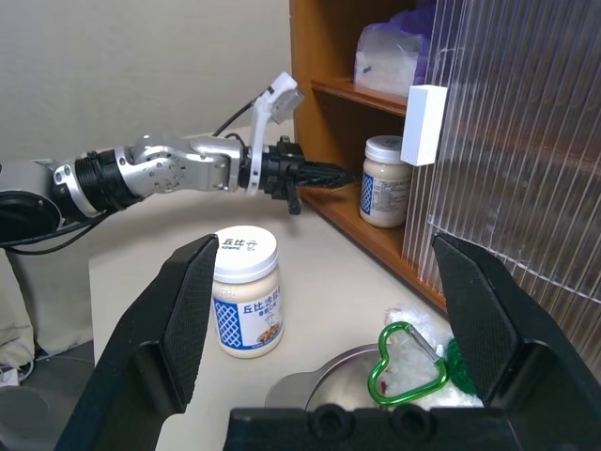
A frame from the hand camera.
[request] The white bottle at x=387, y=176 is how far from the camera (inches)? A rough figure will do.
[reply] 14 inches
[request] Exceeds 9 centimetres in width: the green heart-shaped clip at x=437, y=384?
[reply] no
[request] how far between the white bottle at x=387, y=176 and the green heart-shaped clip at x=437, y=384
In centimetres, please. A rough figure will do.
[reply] 22 centimetres
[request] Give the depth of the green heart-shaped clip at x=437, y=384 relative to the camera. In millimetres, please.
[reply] 185 millimetres
